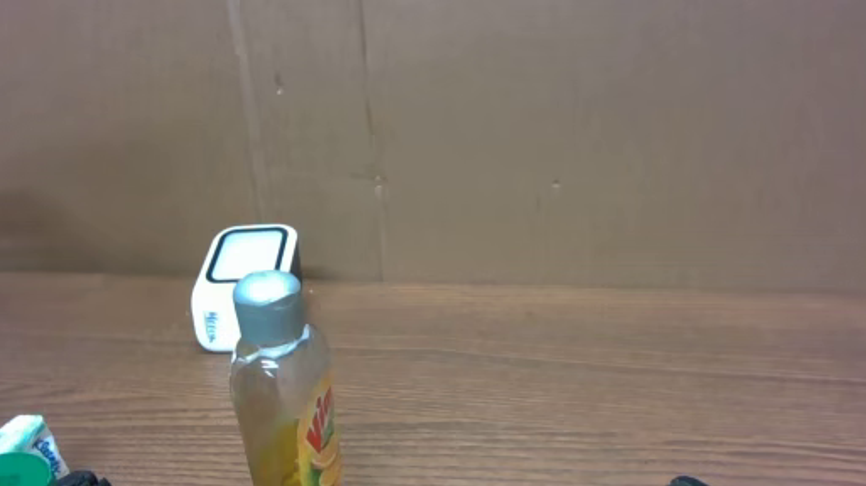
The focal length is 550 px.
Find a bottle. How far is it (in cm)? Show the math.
Position in the image: (279, 372)
Edges: (240, 431), (333, 416)
Size in pixels = √((333 - 240)² + (431 - 416)²) = 94 px
Actual size ≈ 4.5 cm
Depth = focal length × actual size / size in pixels = 550 × 4.5 / 94 = 26.3 cm
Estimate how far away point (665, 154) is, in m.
0.530
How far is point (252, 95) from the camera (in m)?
0.599
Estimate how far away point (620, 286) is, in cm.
59.4
